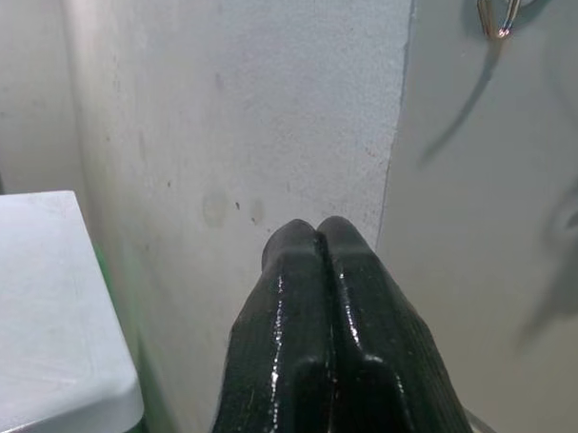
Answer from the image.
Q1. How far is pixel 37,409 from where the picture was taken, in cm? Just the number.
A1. 30.8

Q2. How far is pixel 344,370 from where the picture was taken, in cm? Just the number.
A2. 6.2

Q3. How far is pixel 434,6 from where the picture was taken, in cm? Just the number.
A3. 17.0

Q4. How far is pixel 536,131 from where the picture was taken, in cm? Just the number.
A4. 14.2

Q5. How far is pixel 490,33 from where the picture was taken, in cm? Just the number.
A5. 15.0

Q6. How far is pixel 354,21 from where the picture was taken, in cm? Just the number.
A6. 21.3

